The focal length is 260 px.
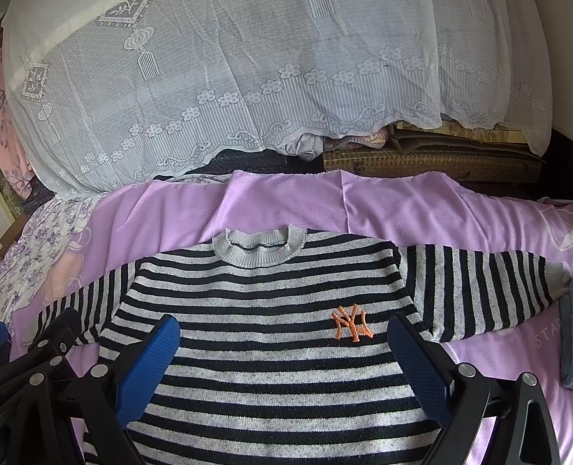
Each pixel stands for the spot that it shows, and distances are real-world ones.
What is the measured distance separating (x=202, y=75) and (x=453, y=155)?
674 millimetres

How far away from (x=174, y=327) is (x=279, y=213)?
14.62 inches

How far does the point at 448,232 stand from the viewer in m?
0.35

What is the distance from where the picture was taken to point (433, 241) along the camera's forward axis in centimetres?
34.9

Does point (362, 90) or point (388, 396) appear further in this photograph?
point (362, 90)

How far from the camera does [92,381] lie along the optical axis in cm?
5.5

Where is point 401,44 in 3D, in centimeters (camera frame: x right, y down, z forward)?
(24.9, -41.2, 40.8)

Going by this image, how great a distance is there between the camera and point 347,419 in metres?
0.20

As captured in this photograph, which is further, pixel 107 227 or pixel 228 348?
pixel 107 227

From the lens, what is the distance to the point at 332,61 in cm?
47.7

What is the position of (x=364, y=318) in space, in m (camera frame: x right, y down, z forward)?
(0.097, 0.105, 0.295)

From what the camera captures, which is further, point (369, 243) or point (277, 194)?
point (277, 194)

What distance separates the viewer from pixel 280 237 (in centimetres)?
43.6

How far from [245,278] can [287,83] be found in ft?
1.49

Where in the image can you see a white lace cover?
(241, 63)

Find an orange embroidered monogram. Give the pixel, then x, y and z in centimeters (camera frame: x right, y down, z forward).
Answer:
(352, 322), at (8.1, 10.9, 29.3)

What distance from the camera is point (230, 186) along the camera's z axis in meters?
0.52

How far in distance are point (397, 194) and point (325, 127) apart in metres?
0.26

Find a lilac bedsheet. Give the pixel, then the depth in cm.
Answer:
(388,210), 40.7 cm

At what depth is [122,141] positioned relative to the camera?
2.085 feet
